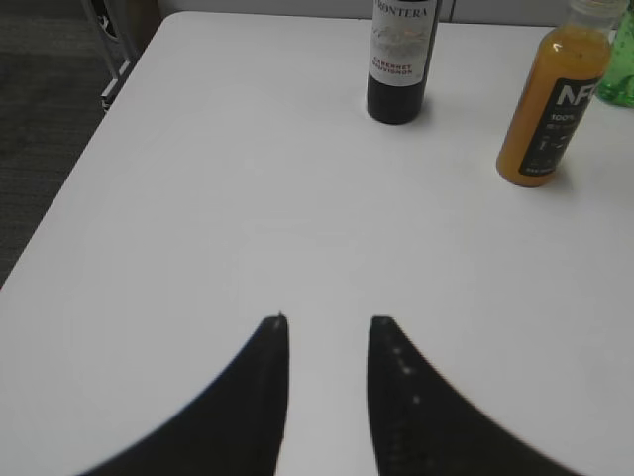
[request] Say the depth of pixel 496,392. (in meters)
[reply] Approximately 0.332 m
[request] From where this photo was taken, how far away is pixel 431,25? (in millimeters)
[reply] Approximately 442 mm
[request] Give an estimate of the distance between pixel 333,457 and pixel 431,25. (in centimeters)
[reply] Approximately 36.4 cm
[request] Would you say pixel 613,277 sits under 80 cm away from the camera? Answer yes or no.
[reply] Yes
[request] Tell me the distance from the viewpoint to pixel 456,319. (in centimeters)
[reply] Approximately 36.8 cm
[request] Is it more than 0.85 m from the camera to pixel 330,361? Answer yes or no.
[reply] No
